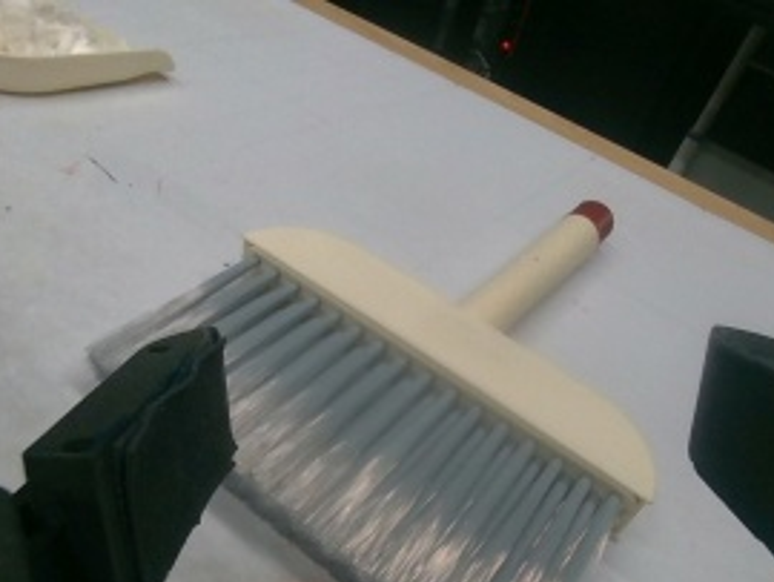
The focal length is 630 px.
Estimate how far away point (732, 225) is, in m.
0.404
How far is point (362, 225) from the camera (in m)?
0.292
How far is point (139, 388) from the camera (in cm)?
7.7
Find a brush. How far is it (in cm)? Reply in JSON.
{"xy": [448, 471], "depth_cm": 17.9}
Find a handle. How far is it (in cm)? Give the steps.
Position in the image: (557, 250)
Edge pixels: (527, 249), (557, 284)
Span in the image = √((557 − 527)² + (284 − 249)²) = 46 px
True span ≈ 2.0 cm
Depth = focal length × true span ÷ span in the image = 630 × 2.0 ÷ 46 = 27.4 cm
